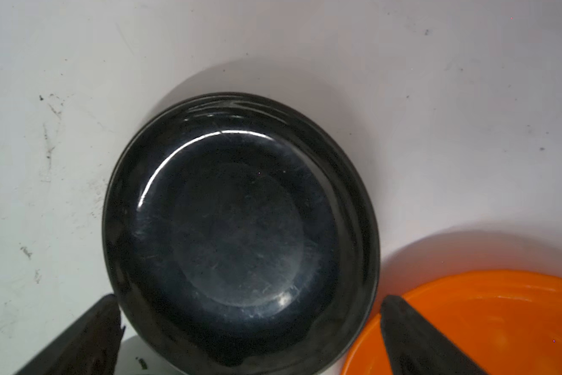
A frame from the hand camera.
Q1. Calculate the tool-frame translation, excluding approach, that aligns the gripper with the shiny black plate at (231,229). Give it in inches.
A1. left 0.3, then down 1.1

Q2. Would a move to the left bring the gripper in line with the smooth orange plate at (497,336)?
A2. Nope

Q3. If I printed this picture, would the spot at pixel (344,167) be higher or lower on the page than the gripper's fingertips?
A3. Higher

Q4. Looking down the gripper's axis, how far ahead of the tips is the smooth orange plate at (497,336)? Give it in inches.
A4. 0.9

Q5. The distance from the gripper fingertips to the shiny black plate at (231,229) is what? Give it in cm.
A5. 7.3

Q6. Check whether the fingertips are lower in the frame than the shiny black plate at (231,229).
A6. Yep

